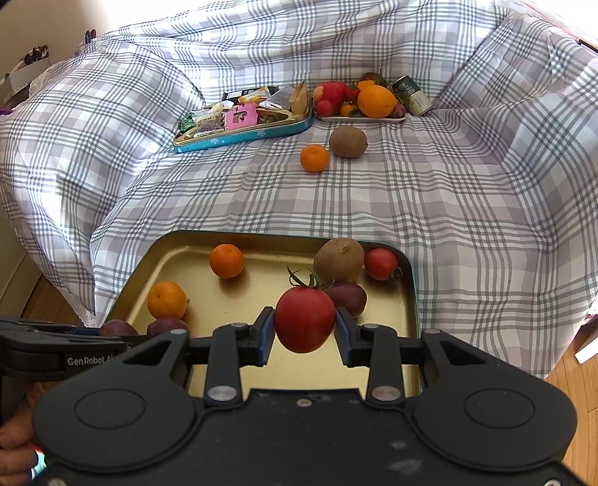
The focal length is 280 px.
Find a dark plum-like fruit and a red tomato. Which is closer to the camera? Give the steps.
Dark plum-like fruit: at (113, 328), depth ≈ 17.9 cm
Red tomato: at (304, 314), depth ≈ 12.8 cm
Depths: 12.8 < 17.9
Closer to the camera: red tomato
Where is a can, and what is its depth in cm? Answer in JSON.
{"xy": [406, 88], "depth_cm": 51.9}
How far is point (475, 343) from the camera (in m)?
0.251
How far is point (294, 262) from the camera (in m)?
0.318
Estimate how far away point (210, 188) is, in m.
0.421
